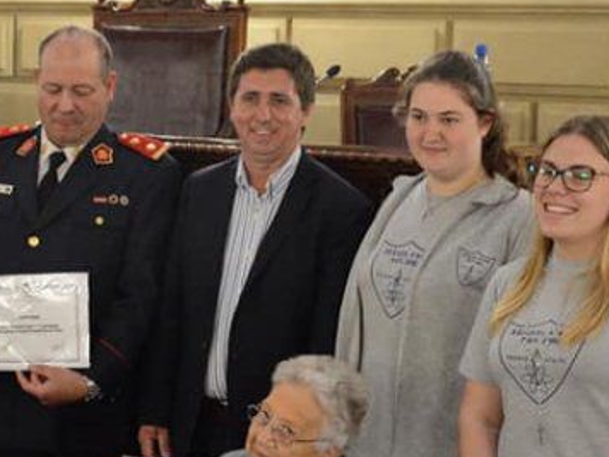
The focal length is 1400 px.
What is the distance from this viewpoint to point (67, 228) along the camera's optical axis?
274 cm

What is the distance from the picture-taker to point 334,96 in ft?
19.2

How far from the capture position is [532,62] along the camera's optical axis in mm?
5444

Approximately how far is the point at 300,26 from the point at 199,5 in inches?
27.4

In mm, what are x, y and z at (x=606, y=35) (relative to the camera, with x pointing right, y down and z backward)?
(1123, -721, -5308)

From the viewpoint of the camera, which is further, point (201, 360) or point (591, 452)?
point (201, 360)

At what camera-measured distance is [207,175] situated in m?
2.68

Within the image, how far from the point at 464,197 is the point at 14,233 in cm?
94

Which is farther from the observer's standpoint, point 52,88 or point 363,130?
point 363,130

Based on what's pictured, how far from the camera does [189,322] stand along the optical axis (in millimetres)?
2614

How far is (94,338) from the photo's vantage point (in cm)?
270

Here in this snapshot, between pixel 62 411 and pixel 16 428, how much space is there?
0.10 metres

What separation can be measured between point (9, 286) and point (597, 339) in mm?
1177

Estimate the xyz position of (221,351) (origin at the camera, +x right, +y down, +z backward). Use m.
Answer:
(-0.15, 0.23, -2.57)

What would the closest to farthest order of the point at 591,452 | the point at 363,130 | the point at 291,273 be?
the point at 591,452, the point at 291,273, the point at 363,130

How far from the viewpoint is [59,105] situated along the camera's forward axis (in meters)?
2.71

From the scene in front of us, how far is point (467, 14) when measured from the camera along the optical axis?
5.58 meters

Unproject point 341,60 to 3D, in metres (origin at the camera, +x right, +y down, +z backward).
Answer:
(0.15, -0.70, -5.83)

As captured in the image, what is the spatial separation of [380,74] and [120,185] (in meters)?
2.93

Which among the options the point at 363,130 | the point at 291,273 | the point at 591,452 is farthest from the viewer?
the point at 363,130

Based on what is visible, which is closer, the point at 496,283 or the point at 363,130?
the point at 496,283

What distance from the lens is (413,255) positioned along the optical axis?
2368mm

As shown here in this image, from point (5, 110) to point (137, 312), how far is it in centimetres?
403
